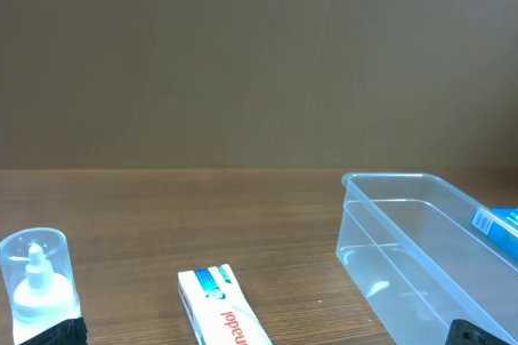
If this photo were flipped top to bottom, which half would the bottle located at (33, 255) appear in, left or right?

Left.

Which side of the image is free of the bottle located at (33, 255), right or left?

Right.

